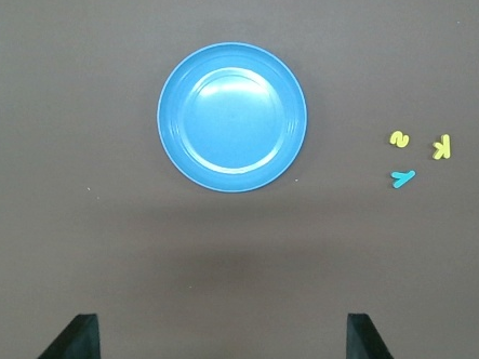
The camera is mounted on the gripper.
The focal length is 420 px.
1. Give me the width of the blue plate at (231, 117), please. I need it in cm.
19.7 centimeters
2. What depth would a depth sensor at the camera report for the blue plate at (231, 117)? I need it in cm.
56.7 centimeters
